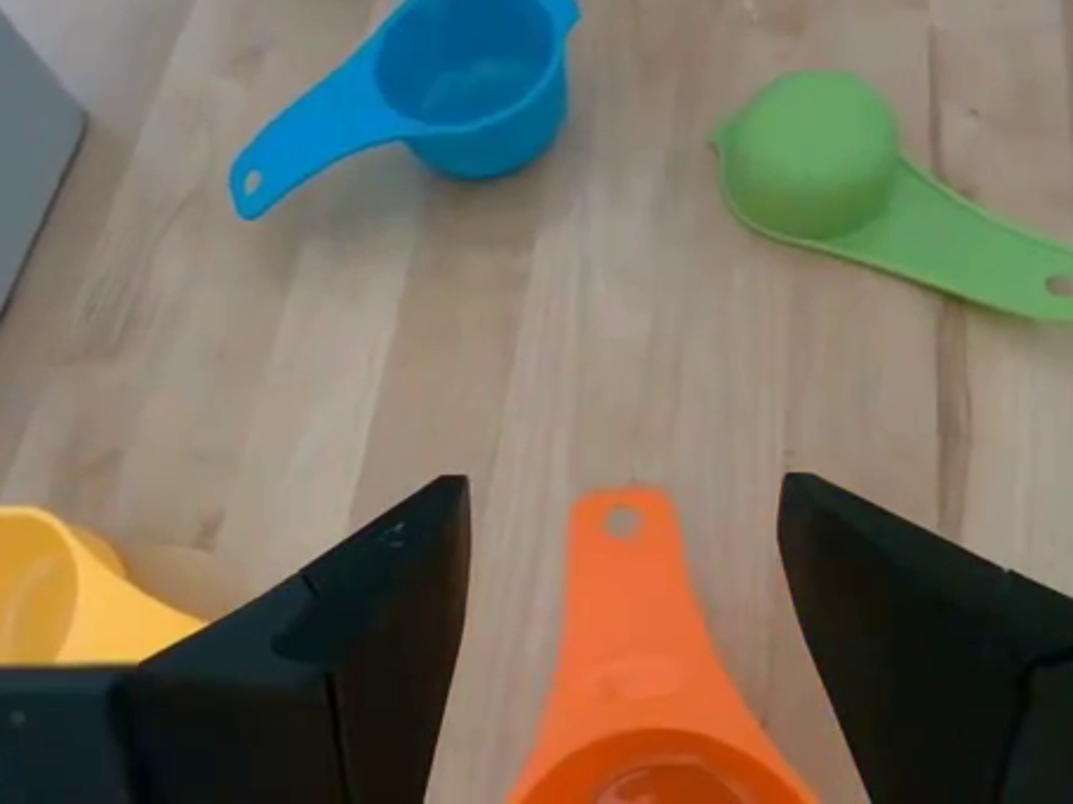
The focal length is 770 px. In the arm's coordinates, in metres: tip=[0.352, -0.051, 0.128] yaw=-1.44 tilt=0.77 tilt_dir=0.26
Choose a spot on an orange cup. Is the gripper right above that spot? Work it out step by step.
Orange cup: at (650, 737)
Spot straight below the gripper: (643, 604)
Gap right in the picture ≈ 0.000 m
Gap up in the picture ≈ -0.029 m
Picture right, in the arm's axes = (cos(yaw), sin(yaw)) = (cos(-1.44), sin(-1.44)) = (0.130, -0.991)
Picture up, in the arm's axes = (-sin(yaw), cos(yaw)) = (0.991, 0.130)
Move = gap right × picture right + gap up × picture up = 0.000 × (0.130, -0.991) + (-0.029) × (0.991, 0.130) = (-0.029, -0.004) m
Target = tip + move = (0.352, -0.051) + (-0.029, -0.004) = (0.323, -0.055) m
Length of the move = √((-0.029)² + (-0.004)²) = 0.029 m
Lined up (within 0.02 m)? 0.029 ≥ 0.02, so no
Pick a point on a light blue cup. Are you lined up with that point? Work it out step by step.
Light blue cup: at (450, 85)
Spot straight below the gripper: (643, 604)
Gap right in the picture ≈ -0.068 m
Gap up in the picture ≈ 0.205 m
Picture right, in the arm's axes = (cos(yaw), sin(yaw)) = (cos(-1.44), sin(-1.44)) = (0.130, -0.991)
Picture up, in the arm's axes = (-sin(yaw), cos(yaw)) = (0.991, 0.130)
Move = gap right × picture right + gap up × picture up = -0.068 × (0.130, -0.991) + 0.205 × (0.991, 0.130) = (0.194, 0.094) m
Target = tip + move = (0.352, -0.051) + (0.194, 0.094) = (0.546, 0.043) m
Length of the move = √(0.194² + 0.094²) = 0.216 m
Lined up (within 0.02 m)? 0.216 ≥ 0.02, so no
